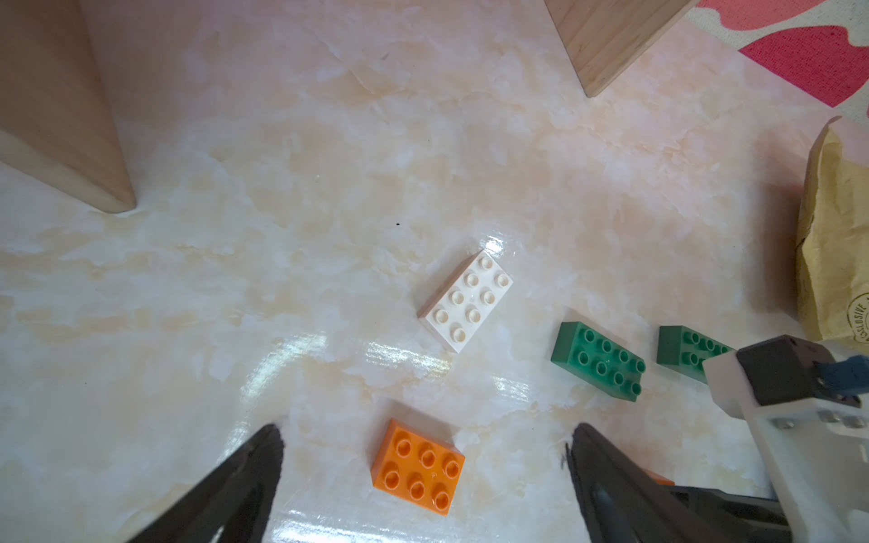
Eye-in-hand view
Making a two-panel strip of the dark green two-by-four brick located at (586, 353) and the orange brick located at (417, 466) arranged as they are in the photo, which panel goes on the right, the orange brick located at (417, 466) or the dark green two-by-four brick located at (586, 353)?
the dark green two-by-four brick
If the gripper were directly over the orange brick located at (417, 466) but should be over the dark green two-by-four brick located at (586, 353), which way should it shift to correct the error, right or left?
right
